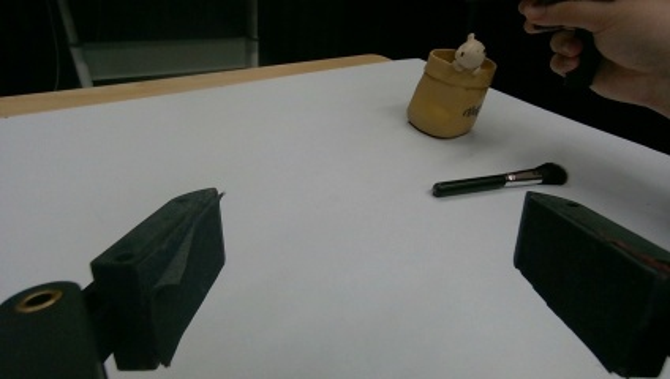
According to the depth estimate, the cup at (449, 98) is 13.9 inches from the camera.
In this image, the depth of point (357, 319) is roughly 7.4 inches.
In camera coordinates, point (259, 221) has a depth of 9.5 inches.
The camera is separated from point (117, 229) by 8.5 inches.
